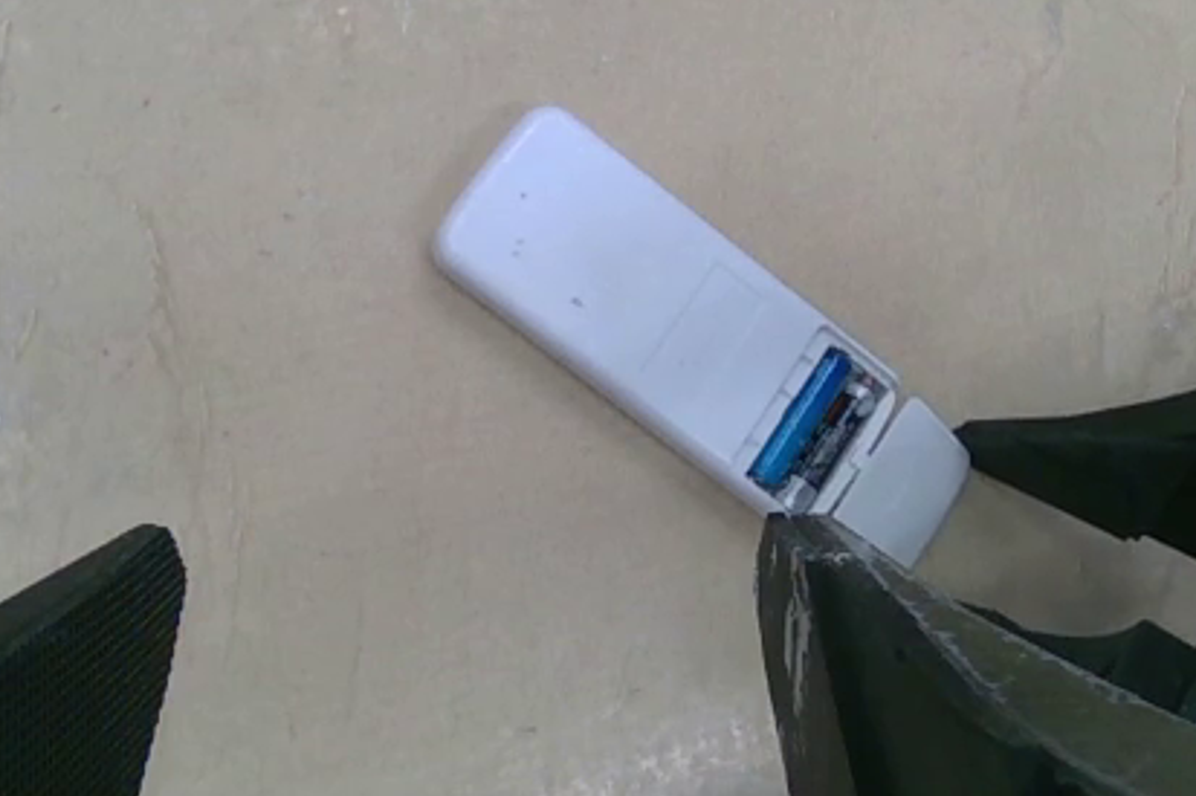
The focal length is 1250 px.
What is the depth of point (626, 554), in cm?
34.1
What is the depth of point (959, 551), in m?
0.364
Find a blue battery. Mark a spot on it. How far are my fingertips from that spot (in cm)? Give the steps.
Where the fingertips would meet: at (484, 537), depth ≈ 14.8 cm
Blue battery: at (826, 380), depth ≈ 34.2 cm
Forward = object depth − fingertip depth = 34.2 − 14.8 = 19.4 cm
Right of the fingertips ≈ 8.3 cm
Down from the fingertips ≈ -1.1 cm
Distance = √(forward² + right² + down²) = √(19.4² + 8.3² + (-1.1)²) = 21.1 cm
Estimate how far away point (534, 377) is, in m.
0.339
